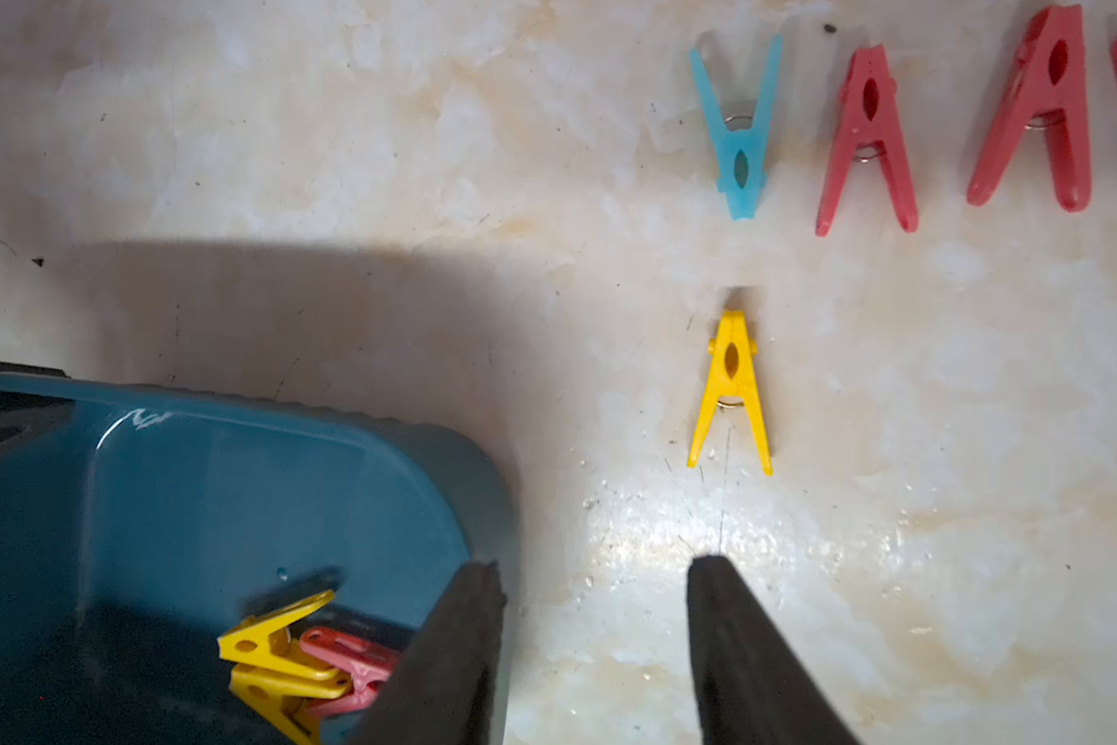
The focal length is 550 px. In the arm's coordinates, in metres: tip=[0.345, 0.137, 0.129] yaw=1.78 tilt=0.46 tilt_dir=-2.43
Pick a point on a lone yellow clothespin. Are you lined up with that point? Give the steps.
Lone yellow clothespin: pixel (731, 391)
Spot straight below the gripper: (658, 414)
Offset right in the image ≈ 0.026 m
Offset up in the image ≈ 0.013 m
Image right, in the arm's axes = (cos(yaw), sin(yaw)) = (cos(1.78), sin(1.78)) = (-0.208, 0.978)
Image up, in the arm's axes = (-sin(yaw), cos(yaw)) = (-0.978, -0.208)
Move = offset right * image right + offset up * image up = 0.026 * (-0.208, 0.978) + 0.013 * (-0.978, -0.208) = (-0.018, 0.023) m
Target = tip + move = (0.345, 0.137) + (-0.018, 0.023) = (0.327, 0.160) m
Distance to move = sqrt((-0.018)^2 + 0.023^2) = 0.029 m
Lined up (within 0.02 m)? 0.029 >= 0.02, so no
